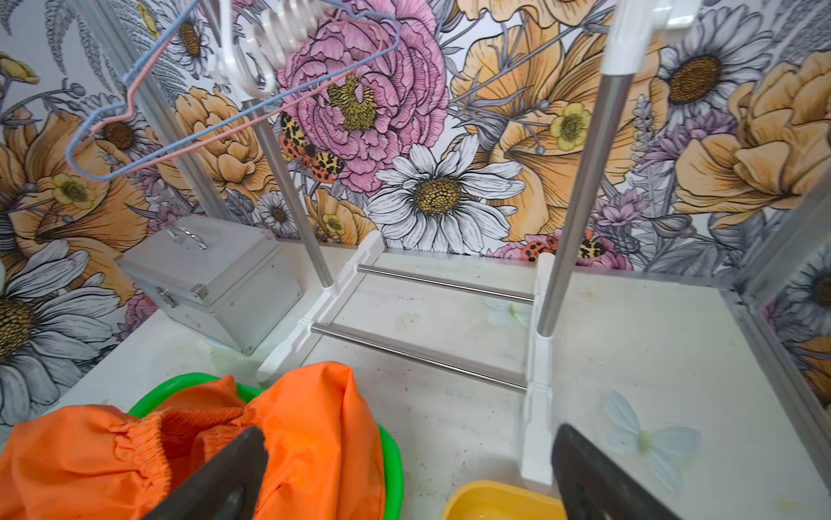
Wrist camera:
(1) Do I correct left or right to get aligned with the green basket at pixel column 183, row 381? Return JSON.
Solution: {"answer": "left"}
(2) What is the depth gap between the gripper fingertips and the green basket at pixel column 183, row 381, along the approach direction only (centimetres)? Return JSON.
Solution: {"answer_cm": 23.3}
